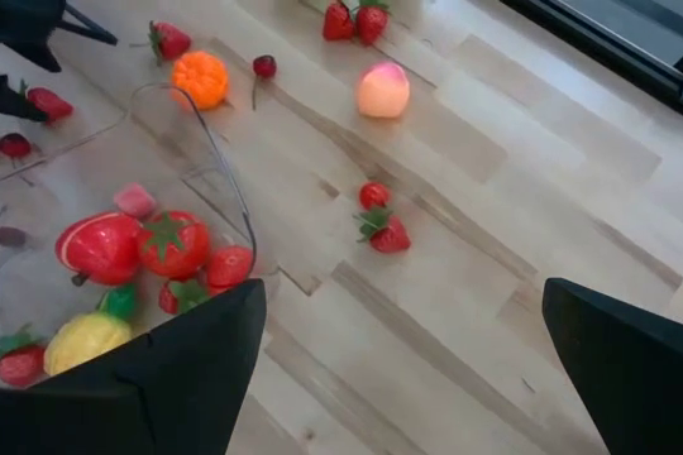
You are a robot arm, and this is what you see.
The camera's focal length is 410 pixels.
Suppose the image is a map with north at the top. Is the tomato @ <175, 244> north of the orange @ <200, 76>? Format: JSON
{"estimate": "no"}
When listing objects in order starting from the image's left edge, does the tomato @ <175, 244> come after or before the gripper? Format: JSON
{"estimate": "before"}
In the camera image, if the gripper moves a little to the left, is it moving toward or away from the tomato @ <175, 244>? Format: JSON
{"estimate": "toward"}
